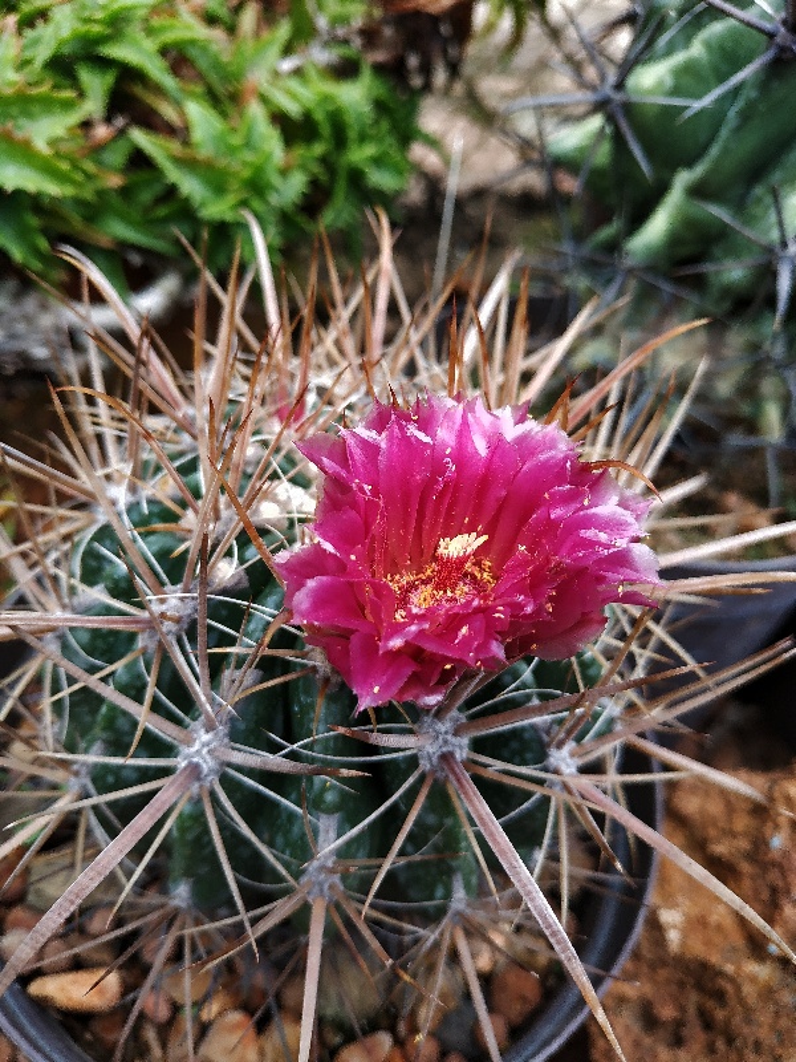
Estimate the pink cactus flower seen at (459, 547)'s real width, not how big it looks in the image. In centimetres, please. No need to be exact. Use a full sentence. The real width of the pink cactus flower seen at (459, 547) is roughly 5 cm.
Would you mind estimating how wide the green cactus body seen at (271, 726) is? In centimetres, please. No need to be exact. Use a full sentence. The span of the green cactus body seen at (271, 726) from edge to edge is 8 cm.
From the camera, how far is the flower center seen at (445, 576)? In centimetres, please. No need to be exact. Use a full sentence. The flower center seen at (445, 576) sits 18 cm from the camera.
